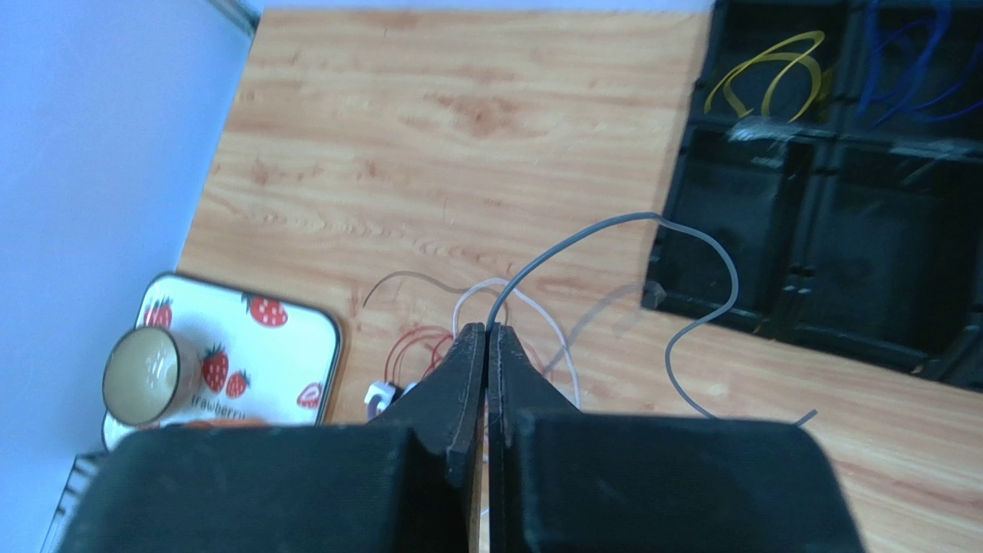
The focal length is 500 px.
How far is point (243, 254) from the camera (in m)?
0.703
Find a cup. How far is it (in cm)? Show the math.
Location: (151, 377)
Edges: (115, 419), (180, 336)
Apparent span = √((180 − 115)² + (419 − 336)²) = 105 px
True span ≈ 13.4 cm
Depth = focal length × true span / apparent span = 500 × 13.4 / 105 = 63.8 cm
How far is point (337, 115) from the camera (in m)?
0.698
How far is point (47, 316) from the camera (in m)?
0.652
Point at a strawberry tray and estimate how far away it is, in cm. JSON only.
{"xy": [267, 340], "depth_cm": 65.5}
